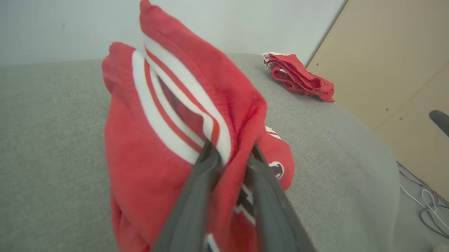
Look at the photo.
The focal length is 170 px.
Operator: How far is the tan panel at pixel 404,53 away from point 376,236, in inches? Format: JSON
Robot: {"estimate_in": 42.4}
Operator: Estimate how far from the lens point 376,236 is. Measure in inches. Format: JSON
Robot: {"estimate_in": 7.7}
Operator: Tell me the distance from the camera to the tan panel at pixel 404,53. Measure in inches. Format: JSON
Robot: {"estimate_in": 32.2}
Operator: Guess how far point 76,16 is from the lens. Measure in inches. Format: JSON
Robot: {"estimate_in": 13.3}
